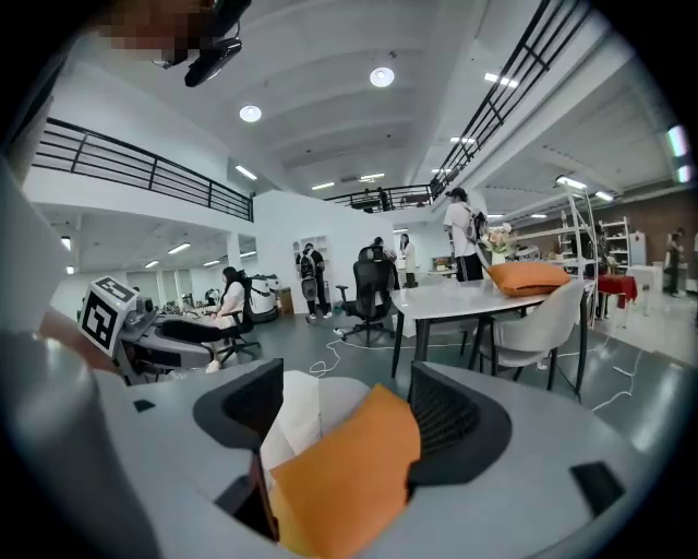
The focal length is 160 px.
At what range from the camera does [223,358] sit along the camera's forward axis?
5.151 ft

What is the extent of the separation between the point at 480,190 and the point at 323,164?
20.941 ft

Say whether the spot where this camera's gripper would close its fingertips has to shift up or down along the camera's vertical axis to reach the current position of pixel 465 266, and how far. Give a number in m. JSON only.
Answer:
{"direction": "up", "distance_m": 0.228}

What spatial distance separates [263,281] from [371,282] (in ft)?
9.11

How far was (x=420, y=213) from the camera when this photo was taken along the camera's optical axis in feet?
16.64

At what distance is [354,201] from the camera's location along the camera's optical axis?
228.02 inches

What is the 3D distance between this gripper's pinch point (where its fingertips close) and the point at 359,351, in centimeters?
182.2

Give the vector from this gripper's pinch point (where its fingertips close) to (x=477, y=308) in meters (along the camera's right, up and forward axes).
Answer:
(0.462, -0.040, 0.375)

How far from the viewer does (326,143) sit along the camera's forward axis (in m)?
5.29

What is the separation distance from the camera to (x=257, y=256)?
14.763 ft

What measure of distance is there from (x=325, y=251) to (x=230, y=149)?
453.3 centimetres

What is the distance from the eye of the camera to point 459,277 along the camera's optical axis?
1820mm

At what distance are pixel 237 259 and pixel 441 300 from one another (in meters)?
4.55

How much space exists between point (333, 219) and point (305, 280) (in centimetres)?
186.0

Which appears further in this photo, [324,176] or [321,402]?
[324,176]

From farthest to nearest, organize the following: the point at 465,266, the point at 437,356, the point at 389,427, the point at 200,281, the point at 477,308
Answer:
the point at 200,281 > the point at 465,266 > the point at 437,356 > the point at 477,308 > the point at 389,427

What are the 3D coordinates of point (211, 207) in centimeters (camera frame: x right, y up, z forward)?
(-316.1, 172.6, 303.3)

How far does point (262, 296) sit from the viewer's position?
3.46 m

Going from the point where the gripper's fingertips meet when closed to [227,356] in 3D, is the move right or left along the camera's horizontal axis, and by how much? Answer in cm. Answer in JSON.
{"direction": "left", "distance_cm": 139.4}

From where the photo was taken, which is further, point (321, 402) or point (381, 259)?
point (381, 259)

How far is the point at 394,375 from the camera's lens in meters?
1.22

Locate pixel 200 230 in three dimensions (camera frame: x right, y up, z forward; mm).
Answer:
(-3472, 1208, 3075)

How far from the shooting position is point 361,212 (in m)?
3.98

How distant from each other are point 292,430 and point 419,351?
574 millimetres

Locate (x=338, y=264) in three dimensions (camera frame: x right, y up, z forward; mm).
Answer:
(-186, 420, 4083)

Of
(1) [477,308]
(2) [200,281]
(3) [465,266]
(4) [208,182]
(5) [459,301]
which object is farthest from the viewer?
(2) [200,281]

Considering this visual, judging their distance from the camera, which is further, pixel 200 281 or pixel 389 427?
pixel 200 281
